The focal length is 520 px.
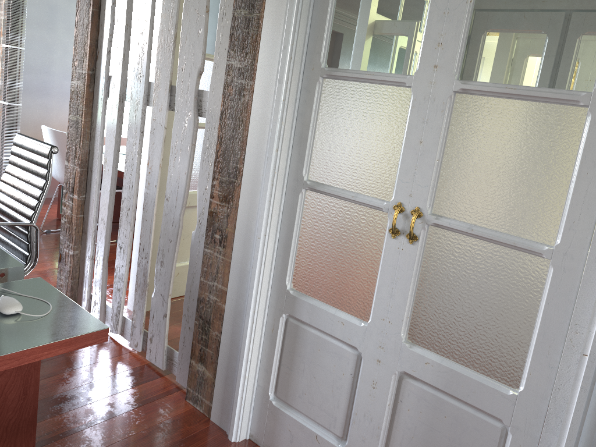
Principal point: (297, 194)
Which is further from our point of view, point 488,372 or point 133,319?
point 133,319

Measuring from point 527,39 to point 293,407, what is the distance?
1533mm

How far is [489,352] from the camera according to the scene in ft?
4.97

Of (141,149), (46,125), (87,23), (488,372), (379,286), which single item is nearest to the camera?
(488,372)

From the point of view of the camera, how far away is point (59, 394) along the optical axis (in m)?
2.26

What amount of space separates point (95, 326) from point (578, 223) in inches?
51.5

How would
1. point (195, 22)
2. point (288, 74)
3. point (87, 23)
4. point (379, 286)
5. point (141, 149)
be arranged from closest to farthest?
point (379, 286) → point (288, 74) → point (195, 22) → point (141, 149) → point (87, 23)

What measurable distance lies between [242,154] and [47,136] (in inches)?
108

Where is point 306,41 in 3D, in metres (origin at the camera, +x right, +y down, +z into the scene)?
(0.03, -0.56, 1.87)

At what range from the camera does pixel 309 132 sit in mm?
1892

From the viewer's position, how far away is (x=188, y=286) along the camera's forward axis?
2.38 meters

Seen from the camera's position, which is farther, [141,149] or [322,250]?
[141,149]

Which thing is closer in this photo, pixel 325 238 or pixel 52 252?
pixel 325 238

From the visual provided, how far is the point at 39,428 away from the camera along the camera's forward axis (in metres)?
2.04

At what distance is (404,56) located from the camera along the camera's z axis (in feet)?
5.41

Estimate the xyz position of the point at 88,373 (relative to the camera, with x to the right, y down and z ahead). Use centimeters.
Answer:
(-100, 85, 245)

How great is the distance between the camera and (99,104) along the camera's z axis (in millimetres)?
2807

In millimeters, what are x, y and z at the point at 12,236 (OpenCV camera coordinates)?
(-1426, 206, 2573)

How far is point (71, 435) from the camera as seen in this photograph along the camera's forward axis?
2025 mm

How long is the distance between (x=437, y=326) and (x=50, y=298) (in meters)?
1.18

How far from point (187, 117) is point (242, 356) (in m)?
1.07

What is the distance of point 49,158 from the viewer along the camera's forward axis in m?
2.49

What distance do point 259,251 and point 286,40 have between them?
2.60 feet
